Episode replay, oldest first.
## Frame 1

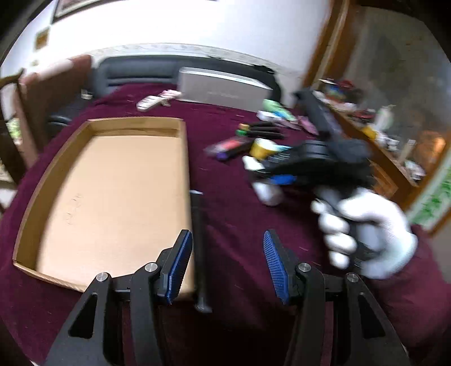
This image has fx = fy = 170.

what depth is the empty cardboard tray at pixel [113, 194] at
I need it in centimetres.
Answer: 19.2
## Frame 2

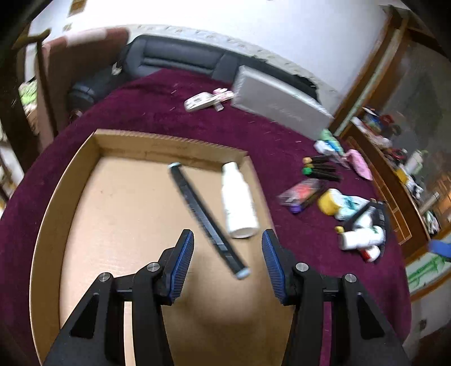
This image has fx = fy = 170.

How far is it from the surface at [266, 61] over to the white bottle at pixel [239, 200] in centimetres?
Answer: 152.9
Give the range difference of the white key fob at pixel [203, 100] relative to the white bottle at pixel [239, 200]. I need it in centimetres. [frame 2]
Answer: 16.0
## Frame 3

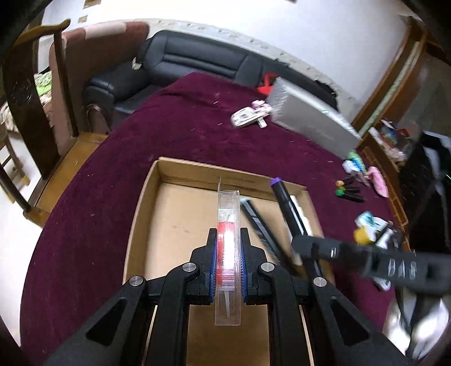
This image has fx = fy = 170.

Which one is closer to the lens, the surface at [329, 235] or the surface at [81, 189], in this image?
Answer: surface at [81, 189]
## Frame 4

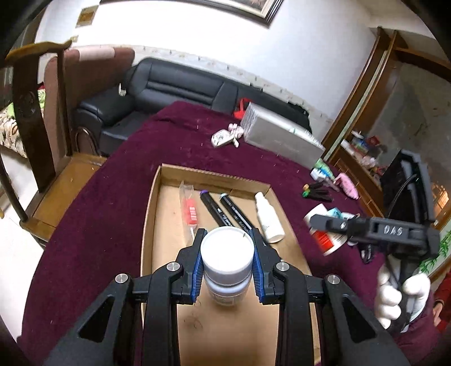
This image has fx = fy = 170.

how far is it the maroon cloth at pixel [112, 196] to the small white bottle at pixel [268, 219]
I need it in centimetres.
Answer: 23.1
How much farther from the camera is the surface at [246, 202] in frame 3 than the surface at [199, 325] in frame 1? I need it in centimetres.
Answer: 8.6
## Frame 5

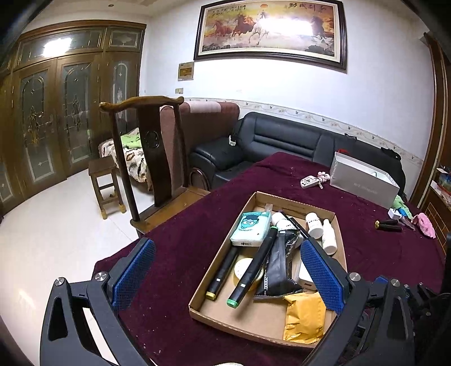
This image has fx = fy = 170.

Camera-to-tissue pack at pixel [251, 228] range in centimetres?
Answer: 26.6
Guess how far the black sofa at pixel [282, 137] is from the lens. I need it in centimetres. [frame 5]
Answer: 145.3
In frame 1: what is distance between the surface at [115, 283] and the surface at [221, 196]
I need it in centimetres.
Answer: 19.0
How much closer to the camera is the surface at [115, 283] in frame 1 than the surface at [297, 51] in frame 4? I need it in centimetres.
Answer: 105.6
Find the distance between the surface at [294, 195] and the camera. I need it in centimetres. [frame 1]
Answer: 27.9
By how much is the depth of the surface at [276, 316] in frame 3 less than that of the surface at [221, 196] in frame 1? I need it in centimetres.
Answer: 19.3
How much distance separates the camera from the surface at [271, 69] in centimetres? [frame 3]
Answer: 106.4
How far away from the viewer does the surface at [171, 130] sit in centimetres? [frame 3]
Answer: 25.3
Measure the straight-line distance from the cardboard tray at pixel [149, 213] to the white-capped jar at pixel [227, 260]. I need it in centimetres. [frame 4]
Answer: 12.3
